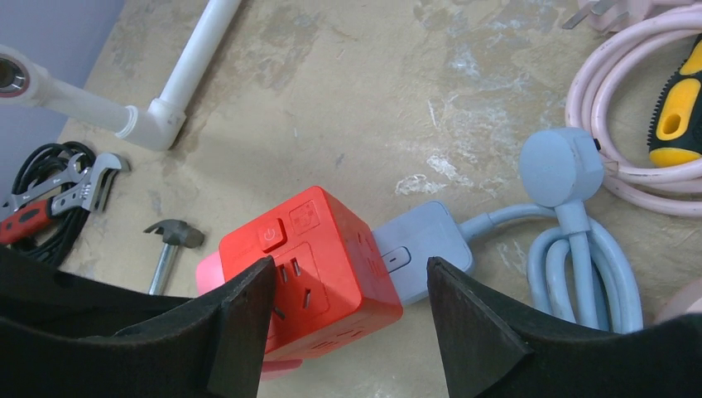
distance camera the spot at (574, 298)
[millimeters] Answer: 171 millimeters
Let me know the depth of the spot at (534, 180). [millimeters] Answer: 171 millimeters
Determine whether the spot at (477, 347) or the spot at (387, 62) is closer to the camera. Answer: The spot at (477, 347)
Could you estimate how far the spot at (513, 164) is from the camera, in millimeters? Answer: 208 millimeters
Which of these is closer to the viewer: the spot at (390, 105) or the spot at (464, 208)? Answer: The spot at (464, 208)
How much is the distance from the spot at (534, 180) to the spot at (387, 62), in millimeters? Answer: 148 millimeters
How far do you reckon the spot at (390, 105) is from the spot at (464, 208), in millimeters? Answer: 94 millimeters
